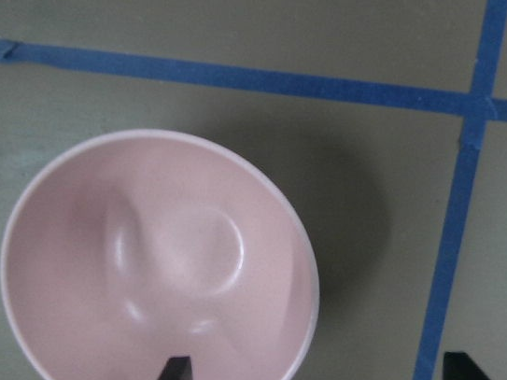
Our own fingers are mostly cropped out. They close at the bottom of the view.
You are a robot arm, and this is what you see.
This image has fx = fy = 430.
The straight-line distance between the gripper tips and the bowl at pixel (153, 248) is 0.101 m.
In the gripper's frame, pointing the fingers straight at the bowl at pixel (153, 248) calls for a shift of 0.077 m left and 0.033 m up.
